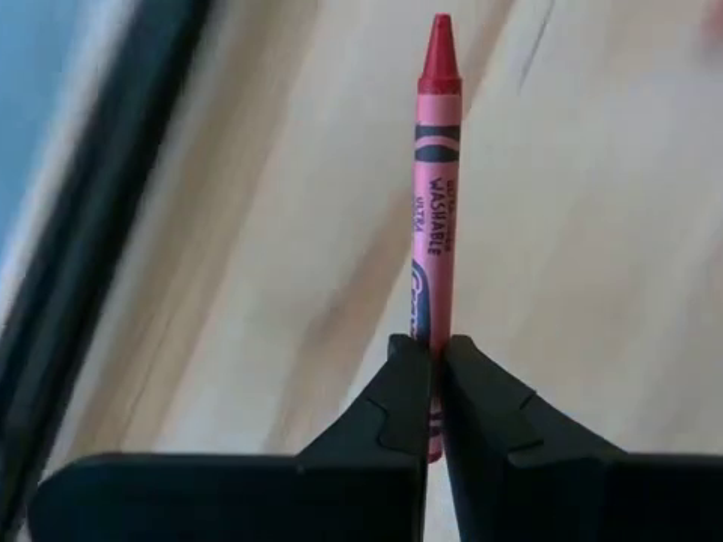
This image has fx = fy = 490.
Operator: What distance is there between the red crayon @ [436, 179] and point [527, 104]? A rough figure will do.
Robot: about 10 cm
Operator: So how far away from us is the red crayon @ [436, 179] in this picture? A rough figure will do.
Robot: about 9 cm
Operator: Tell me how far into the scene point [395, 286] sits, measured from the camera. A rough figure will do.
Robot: about 17 cm
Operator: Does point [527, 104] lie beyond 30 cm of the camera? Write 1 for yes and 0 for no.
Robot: 0
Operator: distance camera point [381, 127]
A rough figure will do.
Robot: about 17 cm
